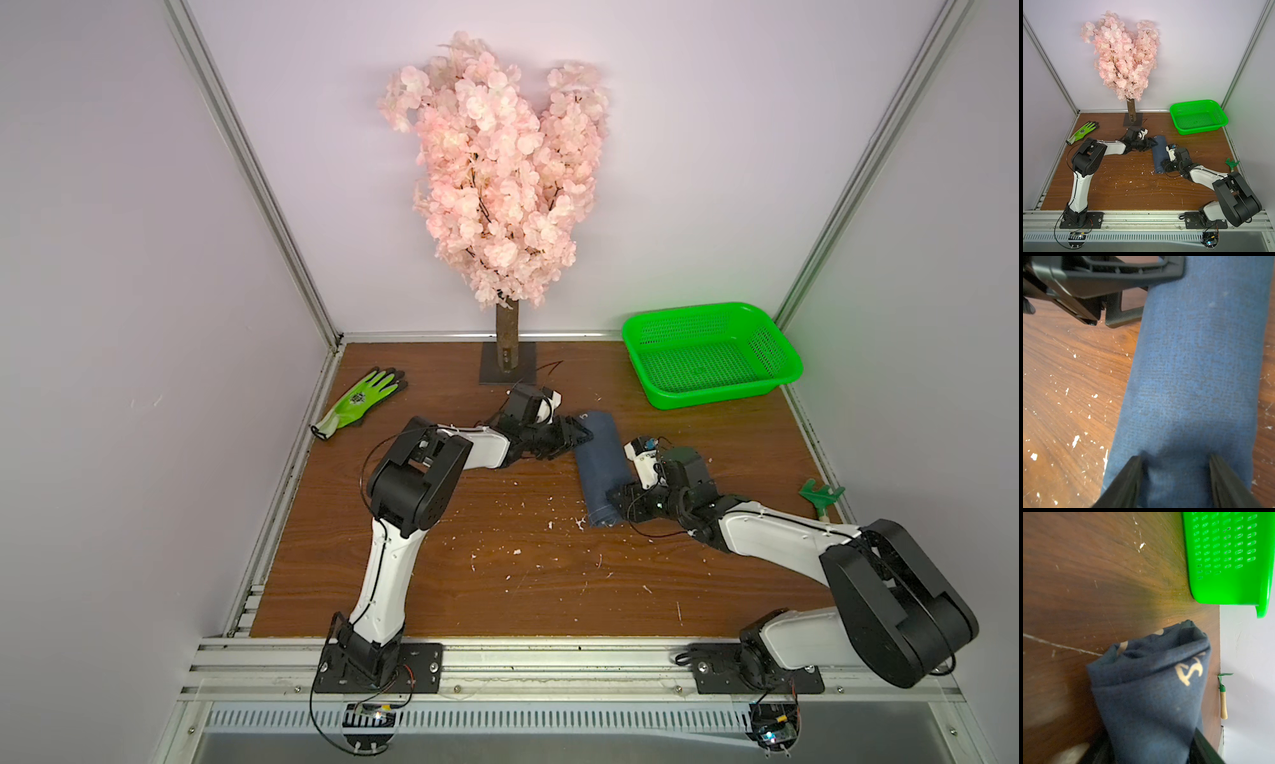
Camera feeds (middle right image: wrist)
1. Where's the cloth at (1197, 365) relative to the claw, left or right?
Pretty sure it's right.
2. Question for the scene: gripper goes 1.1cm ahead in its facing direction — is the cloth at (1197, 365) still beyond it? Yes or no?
yes
